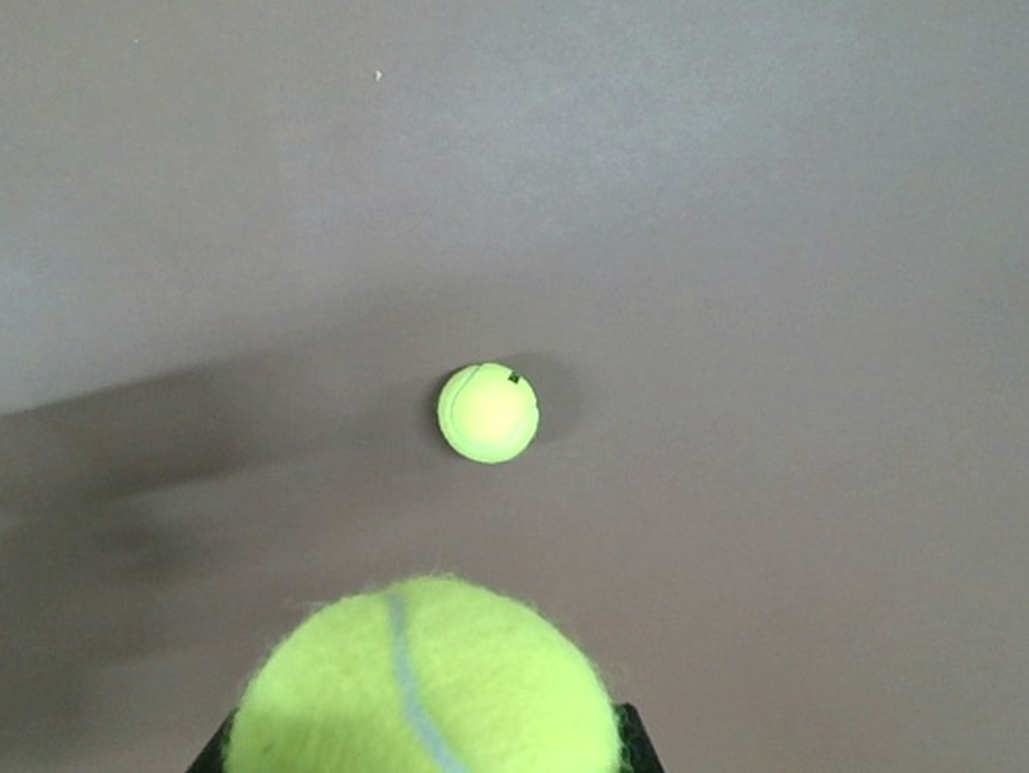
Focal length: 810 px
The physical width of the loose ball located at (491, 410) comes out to 68 millimetres.
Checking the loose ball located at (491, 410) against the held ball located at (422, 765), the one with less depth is the held ball.
